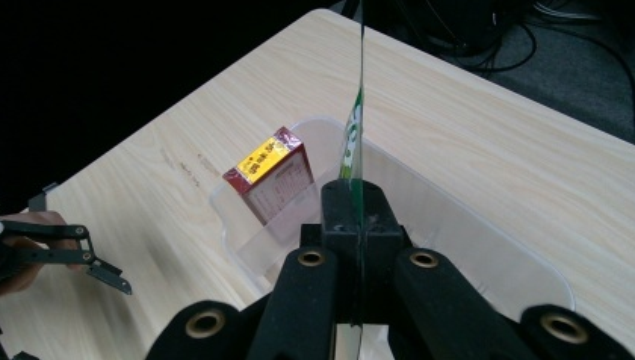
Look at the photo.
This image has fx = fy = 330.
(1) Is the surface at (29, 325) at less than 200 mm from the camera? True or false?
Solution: false
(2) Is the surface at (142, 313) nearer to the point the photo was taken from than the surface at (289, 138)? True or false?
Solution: false
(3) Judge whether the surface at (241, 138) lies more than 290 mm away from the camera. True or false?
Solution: true
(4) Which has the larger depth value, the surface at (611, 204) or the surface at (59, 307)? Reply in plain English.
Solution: The surface at (59, 307) is farther.
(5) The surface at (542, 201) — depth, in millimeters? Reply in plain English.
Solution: The surface at (542, 201) sits about 308 mm away.
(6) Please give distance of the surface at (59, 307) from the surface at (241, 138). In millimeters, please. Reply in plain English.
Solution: It comes to 270 mm.
